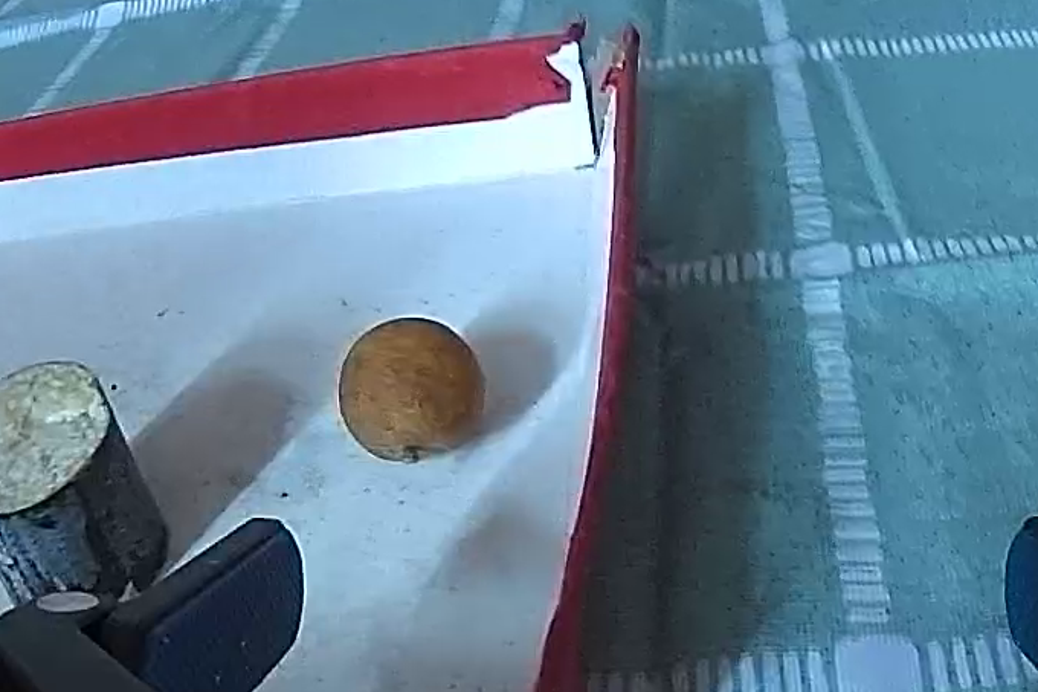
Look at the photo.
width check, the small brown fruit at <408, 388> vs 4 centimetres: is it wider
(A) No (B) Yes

(A) No

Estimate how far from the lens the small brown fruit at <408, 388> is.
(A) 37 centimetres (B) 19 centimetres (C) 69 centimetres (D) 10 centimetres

(B) 19 centimetres

